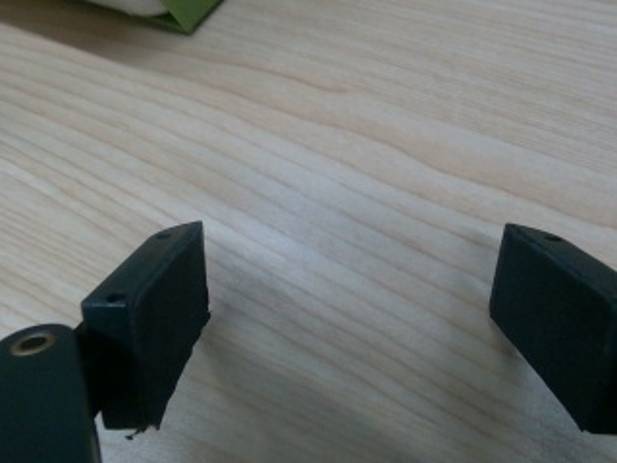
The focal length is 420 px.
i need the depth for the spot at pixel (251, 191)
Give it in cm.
Roughly 12.5 cm
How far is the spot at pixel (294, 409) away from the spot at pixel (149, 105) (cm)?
Roughly 11.2 cm
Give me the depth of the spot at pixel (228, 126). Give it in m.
Roughly 0.139 m
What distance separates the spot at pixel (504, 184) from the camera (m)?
Roughly 0.123 m
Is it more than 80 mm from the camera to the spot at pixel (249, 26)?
Yes
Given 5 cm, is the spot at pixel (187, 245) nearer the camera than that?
No
